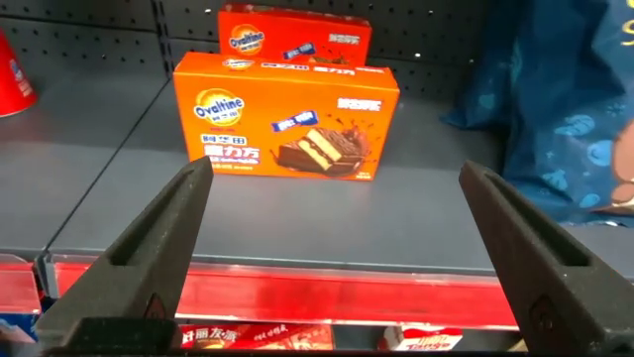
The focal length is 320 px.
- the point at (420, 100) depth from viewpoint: 474 mm
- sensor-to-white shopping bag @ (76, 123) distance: no white shopping bag in view
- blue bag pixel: (570, 100)
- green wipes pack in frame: no
